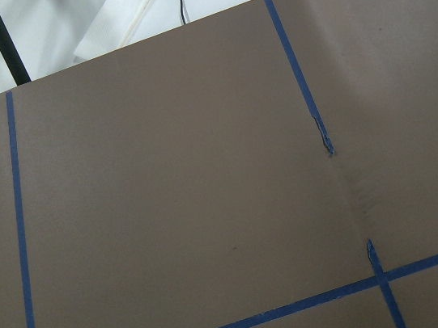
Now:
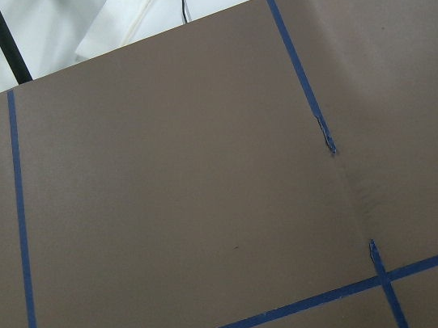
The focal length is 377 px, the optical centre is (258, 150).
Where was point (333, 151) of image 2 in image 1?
[331, 152]
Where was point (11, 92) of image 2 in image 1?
[10, 93]
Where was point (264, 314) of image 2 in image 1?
[262, 314]
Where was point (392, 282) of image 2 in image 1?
[389, 282]
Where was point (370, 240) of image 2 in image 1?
[368, 240]
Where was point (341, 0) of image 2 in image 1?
[339, 1]
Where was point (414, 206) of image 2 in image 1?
[412, 206]
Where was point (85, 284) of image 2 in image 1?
[83, 285]
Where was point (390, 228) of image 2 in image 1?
[388, 228]
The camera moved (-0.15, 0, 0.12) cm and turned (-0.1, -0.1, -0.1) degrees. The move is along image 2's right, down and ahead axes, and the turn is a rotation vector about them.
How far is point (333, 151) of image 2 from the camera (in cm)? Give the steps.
Match in image 1: (331, 152)
Lens distortion: small
Without the rotation = (331, 152) rotated by (0.1, 0.1, 0.1) degrees = (332, 151)
Parallax in x = 332 - 333 = -1 px, too small to triangulate
Depth ≈ 45.2 cm
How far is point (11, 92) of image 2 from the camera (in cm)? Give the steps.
Match in image 1: (10, 93)
Lens distortion: small
Without the rotation = (10, 93) rotated by (0.1, 0.1, 0.1) degrees = (11, 92)
Parallax in x = 11 - 11 = 0 px, too small to triangulate
Depth ≈ 55.3 cm
